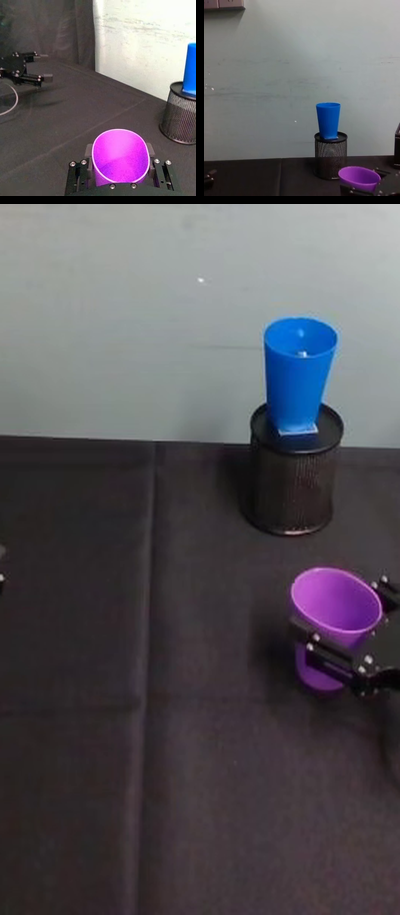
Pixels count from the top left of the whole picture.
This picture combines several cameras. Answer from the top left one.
Camera-to-purple cup located at <119, 161> range? Give it in mm. Format: JSON
Answer: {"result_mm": 169}
Depth estimate for the spot at pixel <121, 94>, please. Give it in mm. Format: JSON
Answer: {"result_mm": 488}
How far off is the spot at pixel <17, 39> from whoever took this picture? Give it in mm. Format: JSON
Answer: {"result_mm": 757}
Which sits further from the lens, the spot at pixel <19, 39> or the spot at pixel <101, 142>? Format: JSON
Answer: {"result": "spot at pixel <19, 39>"}
distance camera the spot at pixel <125, 137>
Give it in mm. Format: JSON
Answer: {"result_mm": 162}
